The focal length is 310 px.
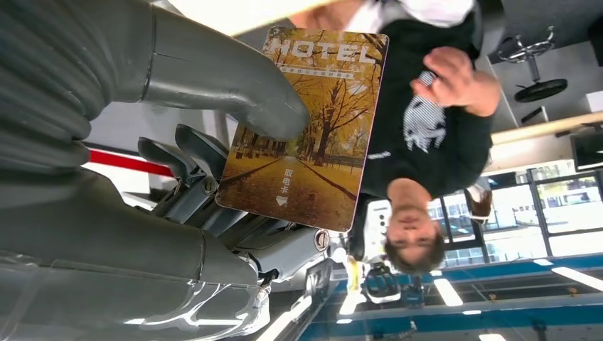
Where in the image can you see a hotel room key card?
[309, 130]

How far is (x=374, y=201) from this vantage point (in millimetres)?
1933

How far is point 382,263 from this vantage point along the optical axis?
1.978 meters
